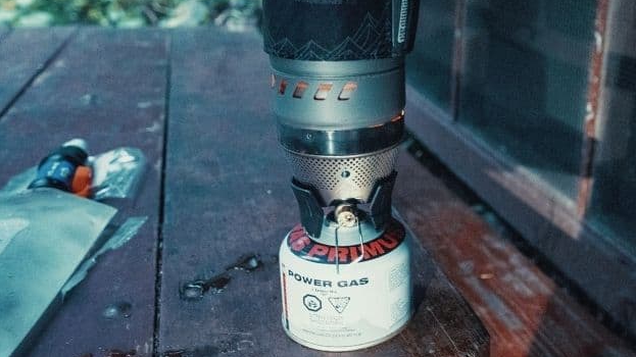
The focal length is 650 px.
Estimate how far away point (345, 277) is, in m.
0.728
